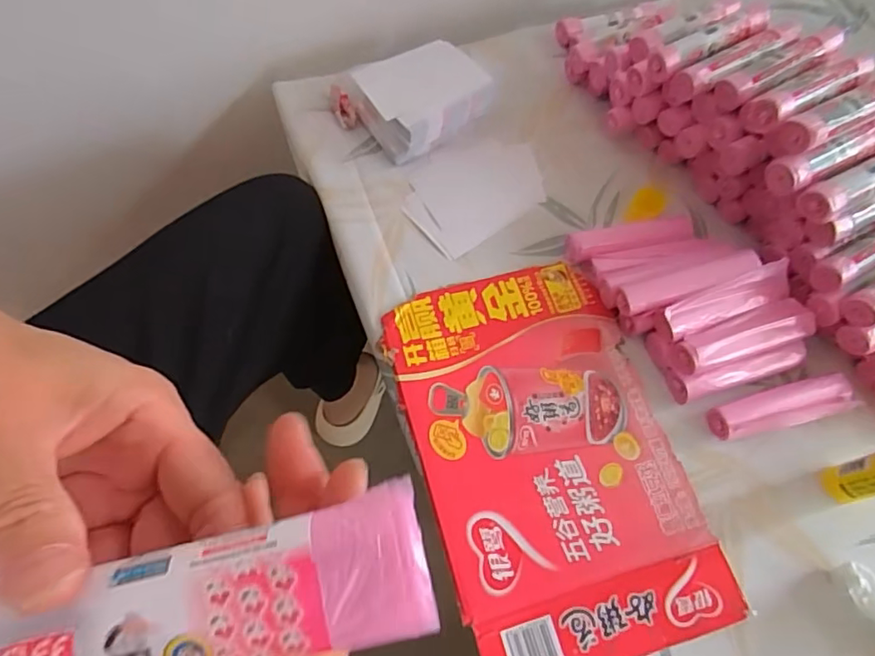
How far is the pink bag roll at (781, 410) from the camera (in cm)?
47.6
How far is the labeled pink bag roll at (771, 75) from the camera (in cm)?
50.5
